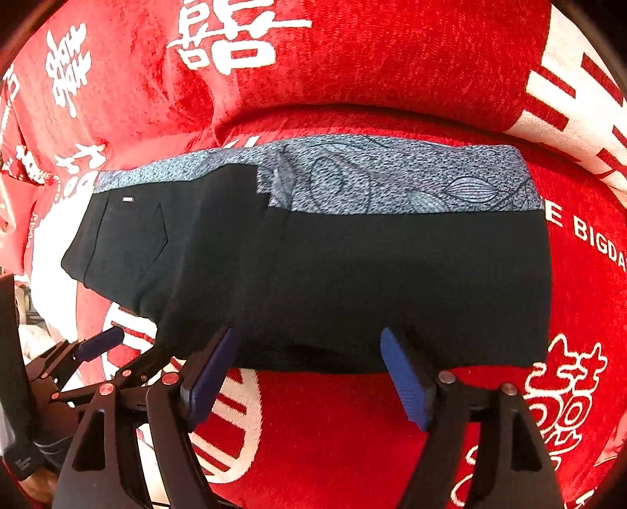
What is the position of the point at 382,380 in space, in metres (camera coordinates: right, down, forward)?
(0.049, 0.079, 0.146)

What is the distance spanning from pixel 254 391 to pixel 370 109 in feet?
0.892

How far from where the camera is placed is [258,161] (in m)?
0.188

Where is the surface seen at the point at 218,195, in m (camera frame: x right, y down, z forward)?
(-0.081, -0.060, 0.196)

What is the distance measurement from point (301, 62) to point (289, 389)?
248mm

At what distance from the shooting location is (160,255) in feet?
0.713

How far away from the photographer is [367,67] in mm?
130

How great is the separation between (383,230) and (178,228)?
0.624 ft

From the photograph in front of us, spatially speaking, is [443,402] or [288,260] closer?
[443,402]

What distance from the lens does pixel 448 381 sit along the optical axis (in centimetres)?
6.9

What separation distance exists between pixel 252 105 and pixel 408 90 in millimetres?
142

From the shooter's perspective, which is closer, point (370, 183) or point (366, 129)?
point (370, 183)

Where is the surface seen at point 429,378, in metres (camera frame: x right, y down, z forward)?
(0.042, 0.041, 0.072)

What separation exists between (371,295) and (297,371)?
75 millimetres

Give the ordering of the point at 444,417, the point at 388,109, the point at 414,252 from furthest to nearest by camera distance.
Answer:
the point at 388,109 → the point at 414,252 → the point at 444,417

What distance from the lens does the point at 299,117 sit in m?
0.225

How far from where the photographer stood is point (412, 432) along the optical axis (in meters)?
0.133

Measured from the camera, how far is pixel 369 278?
0.141m

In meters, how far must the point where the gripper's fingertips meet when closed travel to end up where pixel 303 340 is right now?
0.026

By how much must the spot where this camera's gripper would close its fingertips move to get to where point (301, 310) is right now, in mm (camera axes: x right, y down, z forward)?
(-6, -7, 26)

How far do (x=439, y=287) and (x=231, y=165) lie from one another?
194mm

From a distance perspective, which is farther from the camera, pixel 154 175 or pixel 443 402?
pixel 154 175

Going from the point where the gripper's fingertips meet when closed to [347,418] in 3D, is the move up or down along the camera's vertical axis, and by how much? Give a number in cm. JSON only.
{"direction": "down", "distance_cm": 7.3}

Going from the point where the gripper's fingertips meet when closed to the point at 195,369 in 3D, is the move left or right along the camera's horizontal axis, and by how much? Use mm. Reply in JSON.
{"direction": "left", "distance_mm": 43}

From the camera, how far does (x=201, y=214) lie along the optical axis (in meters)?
0.199

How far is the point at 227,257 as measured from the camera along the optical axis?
0.605 feet

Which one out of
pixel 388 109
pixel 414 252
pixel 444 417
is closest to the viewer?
pixel 444 417
